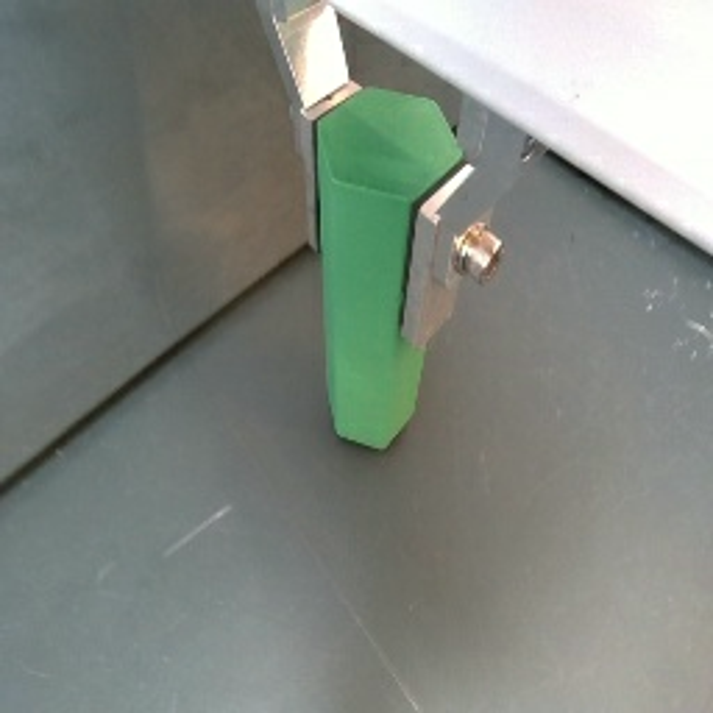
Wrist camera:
Find the depth of the surface at (288,249). Tell me briefly. Roughly 246 mm.
Is the surface at (90,335) nearer the camera than the surface at (330,71) is? Answer yes or no. no
So how far away from us is the surface at (20,661) in this picture? Tell me briefly. About 160 mm from the camera.
In this picture, how far from the camera is the surface at (427,494)? Tell me briefly. 188 mm or so.
Let me know the depth of the surface at (90,201). Answer in a sentence. That's 196 mm.
Estimate the camera's range to the surface at (226,580). Tell me briefly. 173 mm or so.
What's the length of the vector from the surface at (90,335) to the surface at (90,201)? Answer in a sentence. The distance is about 46 mm.
How far is the surface at (226,580) to the surface at (288,249)? Tell me briefly. Somewhere around 135 mm.
